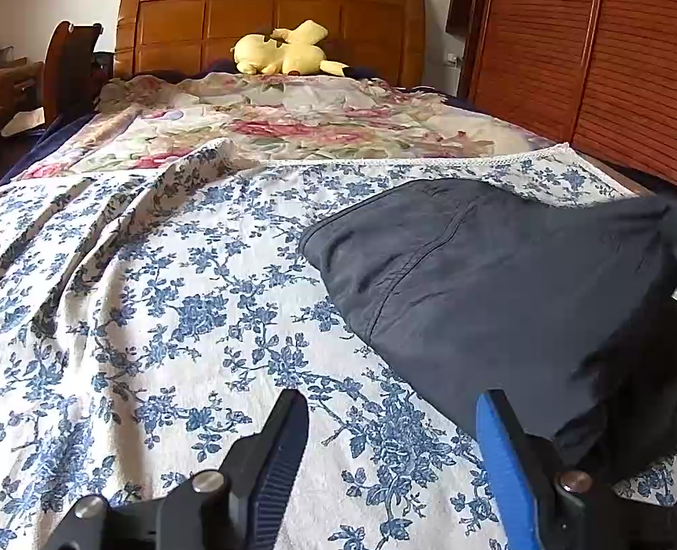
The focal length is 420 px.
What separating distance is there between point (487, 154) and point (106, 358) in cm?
89.0

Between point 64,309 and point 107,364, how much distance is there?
0.108 m

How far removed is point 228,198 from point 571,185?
0.634m

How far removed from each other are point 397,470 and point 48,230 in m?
0.533

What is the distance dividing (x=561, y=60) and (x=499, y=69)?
0.376 metres

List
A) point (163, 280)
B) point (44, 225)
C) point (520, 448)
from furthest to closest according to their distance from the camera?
point (44, 225) → point (163, 280) → point (520, 448)

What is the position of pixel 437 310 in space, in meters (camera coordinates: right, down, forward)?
(0.066, 0.023, 0.275)

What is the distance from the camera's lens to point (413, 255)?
1.081 feet

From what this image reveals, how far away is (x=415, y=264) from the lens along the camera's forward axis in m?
0.322

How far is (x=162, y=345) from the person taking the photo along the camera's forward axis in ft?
1.048

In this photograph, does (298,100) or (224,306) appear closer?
(224,306)

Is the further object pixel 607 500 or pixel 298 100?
pixel 298 100

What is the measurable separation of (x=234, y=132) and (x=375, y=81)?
92.8 centimetres

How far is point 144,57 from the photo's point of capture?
5.059 feet

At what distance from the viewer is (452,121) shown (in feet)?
3.668

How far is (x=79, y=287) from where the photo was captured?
0.373 metres

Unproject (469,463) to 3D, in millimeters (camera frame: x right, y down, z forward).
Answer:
(77, 114, 226)

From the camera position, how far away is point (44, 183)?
64.4cm

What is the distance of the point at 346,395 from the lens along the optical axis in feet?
0.934

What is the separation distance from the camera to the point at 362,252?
36.1 centimetres

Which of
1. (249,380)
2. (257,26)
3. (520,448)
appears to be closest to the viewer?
(520,448)

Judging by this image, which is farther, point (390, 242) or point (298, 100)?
point (298, 100)

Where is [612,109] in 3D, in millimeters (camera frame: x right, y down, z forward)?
(750, -480, 935)
